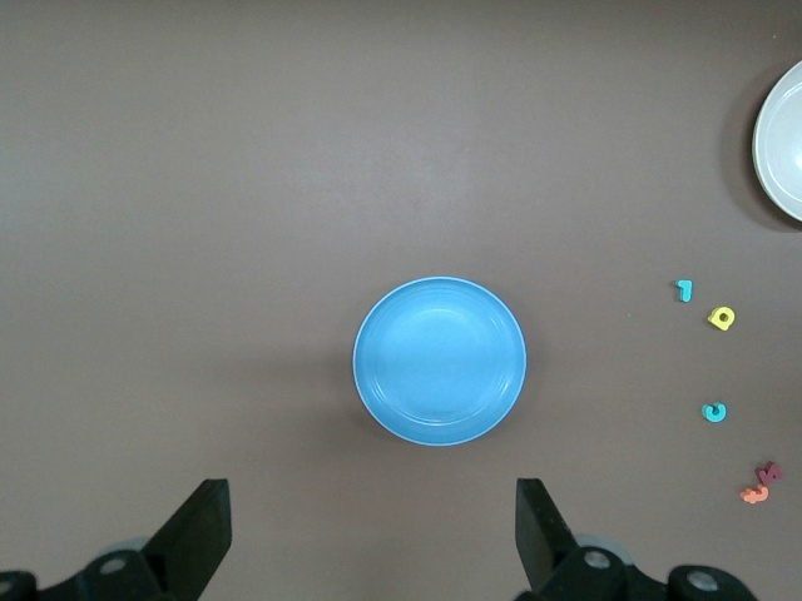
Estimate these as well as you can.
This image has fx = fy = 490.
Operator: Should the hand be moved left or right to match up with the blue plate located at column 437, row 361? Answer in a sentence.
Robot: It's right for the blue plate located at column 437, row 361.
Operator: Report the distance the blue plate located at column 437, row 361 lies ahead of the fingertips along the gripper's heading. Tell me briefly.
Robot: Roughly 40.5cm ahead of the tips.
